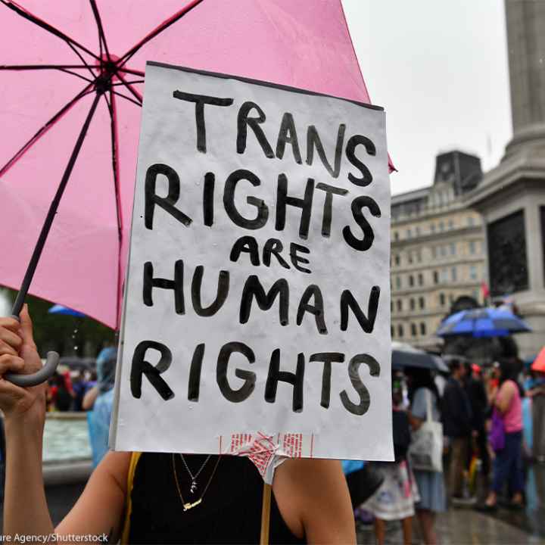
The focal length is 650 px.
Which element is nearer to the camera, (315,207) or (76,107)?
(315,207)

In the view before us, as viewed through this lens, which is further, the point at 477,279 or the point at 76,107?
the point at 477,279

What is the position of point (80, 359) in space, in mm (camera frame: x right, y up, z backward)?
(-9514, -4335, -32312)

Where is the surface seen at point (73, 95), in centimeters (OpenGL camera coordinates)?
(-67, 60, -220)

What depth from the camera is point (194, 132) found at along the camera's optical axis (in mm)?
1448

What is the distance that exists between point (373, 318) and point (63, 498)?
5565mm

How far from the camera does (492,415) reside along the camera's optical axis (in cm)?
835

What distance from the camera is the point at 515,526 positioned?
22.3 ft

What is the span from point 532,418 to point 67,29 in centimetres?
1009

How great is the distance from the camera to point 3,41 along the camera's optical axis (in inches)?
82.0

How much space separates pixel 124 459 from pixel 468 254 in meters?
74.3

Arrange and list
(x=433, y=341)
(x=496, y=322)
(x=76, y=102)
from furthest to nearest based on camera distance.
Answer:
1. (x=433, y=341)
2. (x=496, y=322)
3. (x=76, y=102)

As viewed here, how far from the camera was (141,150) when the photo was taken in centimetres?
139

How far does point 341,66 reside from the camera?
185 centimetres

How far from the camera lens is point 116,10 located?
2029 millimetres

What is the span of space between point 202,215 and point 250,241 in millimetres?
119

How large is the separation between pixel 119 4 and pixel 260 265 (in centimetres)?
110

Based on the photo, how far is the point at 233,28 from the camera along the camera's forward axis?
1866 millimetres

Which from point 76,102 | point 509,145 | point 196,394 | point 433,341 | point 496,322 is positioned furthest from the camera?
point 433,341

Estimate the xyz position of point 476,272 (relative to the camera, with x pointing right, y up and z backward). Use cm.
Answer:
(2273, 4, -7262)

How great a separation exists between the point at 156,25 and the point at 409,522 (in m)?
4.77

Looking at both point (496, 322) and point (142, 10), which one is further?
point (496, 322)

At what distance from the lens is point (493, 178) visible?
16641 mm
